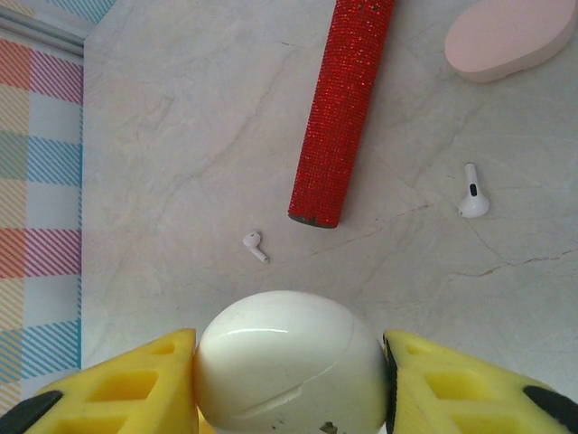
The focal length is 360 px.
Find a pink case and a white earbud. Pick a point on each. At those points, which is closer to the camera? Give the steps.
Pink case: at (500, 38), depth: about 18.5 cm
White earbud: at (474, 205), depth: about 20.6 cm
Depths: 18.5 < 20.6
Answer: pink case
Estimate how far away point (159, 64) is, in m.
0.483
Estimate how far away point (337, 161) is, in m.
0.246
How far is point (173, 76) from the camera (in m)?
0.455
